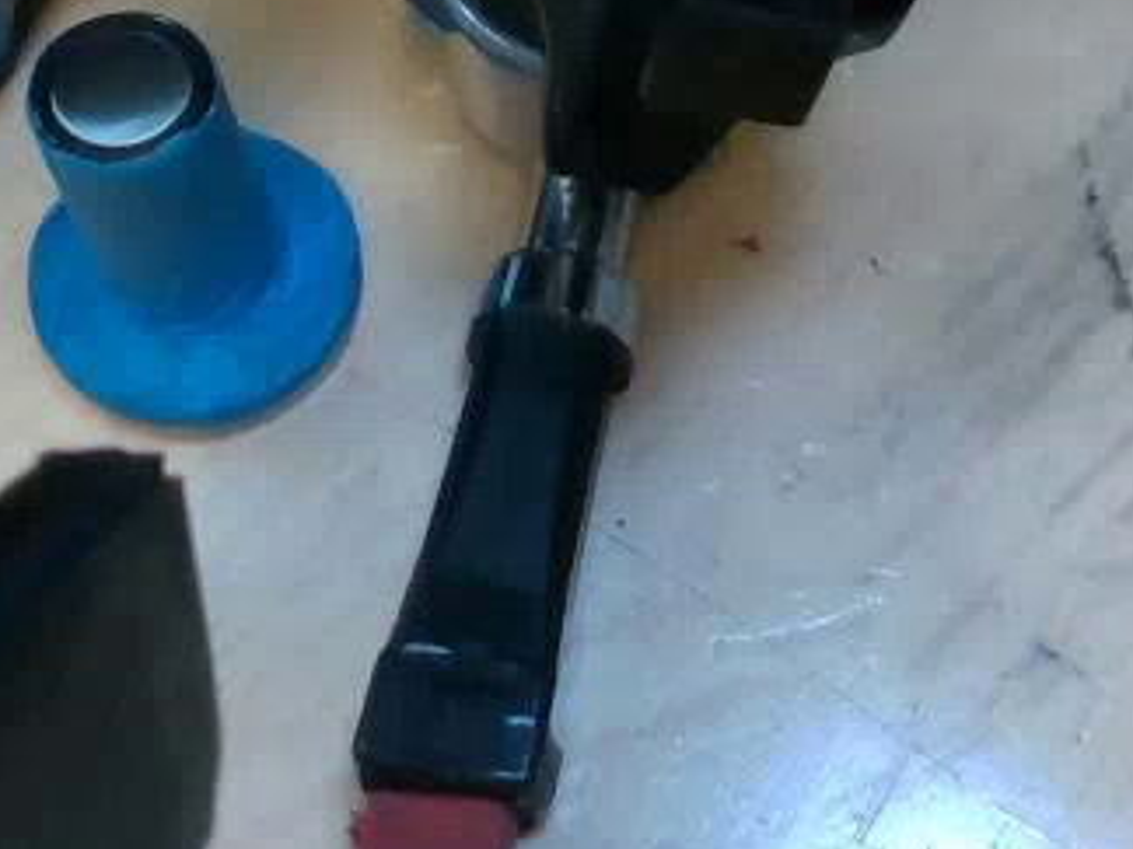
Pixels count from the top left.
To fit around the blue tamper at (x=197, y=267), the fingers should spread 0.05 meters.
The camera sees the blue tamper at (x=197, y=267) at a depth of 0.31 meters.
